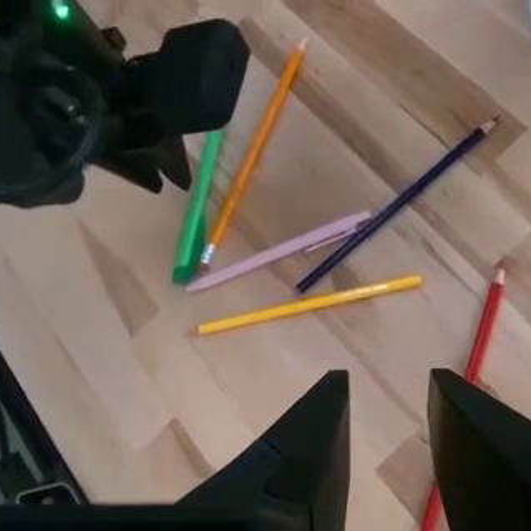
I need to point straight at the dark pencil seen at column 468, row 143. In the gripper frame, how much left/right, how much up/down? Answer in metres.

right by 0.071 m, up by 0.028 m

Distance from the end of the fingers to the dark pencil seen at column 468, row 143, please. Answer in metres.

around 0.278 m

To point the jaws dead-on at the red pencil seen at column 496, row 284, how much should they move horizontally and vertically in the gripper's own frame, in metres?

right by 0.084 m, down by 0.052 m

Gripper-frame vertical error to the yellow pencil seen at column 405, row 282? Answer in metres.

down by 0.056 m

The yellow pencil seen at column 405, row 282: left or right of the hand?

right

